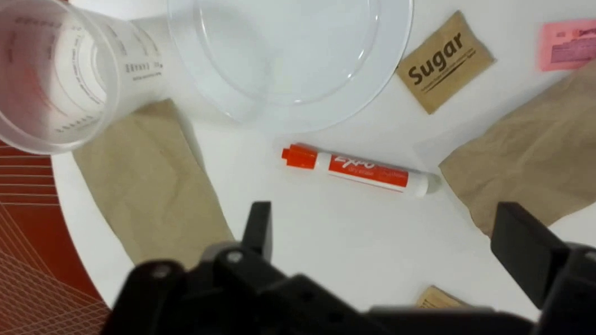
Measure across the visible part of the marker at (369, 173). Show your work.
Actual size ≈ 12.6 cm
Endpoints: (282, 154), (428, 187)
Size in pixels = √((428 - 282)² + (187 - 154)²) = 150 px
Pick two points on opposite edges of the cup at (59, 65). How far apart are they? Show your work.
Actual size ≈ 9.3 cm
Endpoints: (30, 152), (79, 8)
Size in pixels = √((79 - 30)² + (152 - 8)²) = 152 px
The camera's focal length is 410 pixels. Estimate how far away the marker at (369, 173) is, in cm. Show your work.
Depth = focal length · actual size / size in pixels = 410 · 12.6 / 150 = 34.4 cm
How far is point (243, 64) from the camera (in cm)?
33.0
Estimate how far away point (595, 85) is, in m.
0.310
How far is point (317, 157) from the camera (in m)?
0.344
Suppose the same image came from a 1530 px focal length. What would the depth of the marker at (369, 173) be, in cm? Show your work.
Depth = focal length · actual size / size in pixels = 1530 · 12.6 / 150 = 128.5 cm
